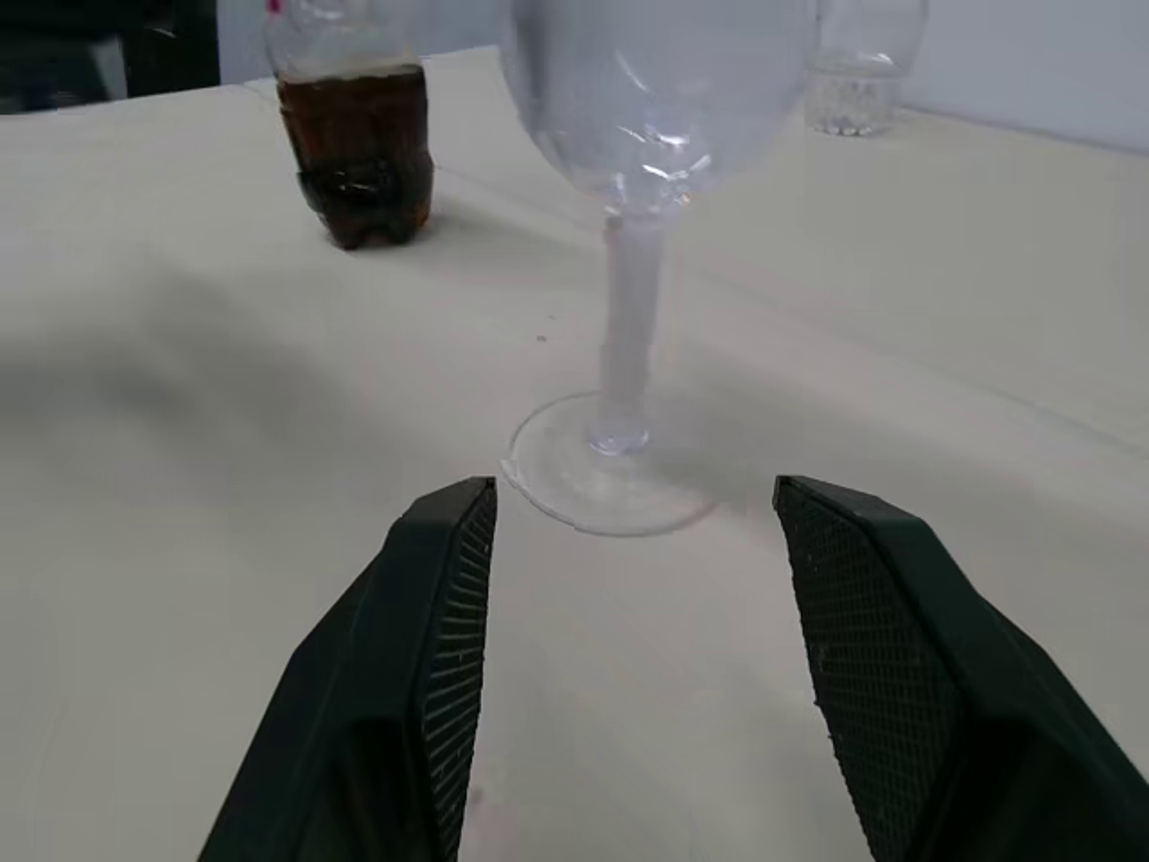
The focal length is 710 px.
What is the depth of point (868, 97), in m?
0.543
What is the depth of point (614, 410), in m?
0.230
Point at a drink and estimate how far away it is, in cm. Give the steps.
Pixel: (356, 130)
Edge pixels: (351, 77), (368, 238)
Apparent size = sqrt((368 - 351)**2 + (238 - 77)**2) = 162 px
Actual size ~ 7.4 cm
Distance = focal length * actual size / apparent size = 710 * 7.4 / 162 = 32.4 cm
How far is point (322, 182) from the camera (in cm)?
34.1
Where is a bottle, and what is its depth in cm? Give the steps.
Pixel: (352, 81)
Edge pixels: (287, 132), (426, 102)
Apparent size = sqrt((426 - 287)**2 + (132 - 102)**2) = 142 px
Actual size ~ 6.7 cm
Distance = focal length * actual size / apparent size = 710 * 6.7 / 142 = 33.5 cm
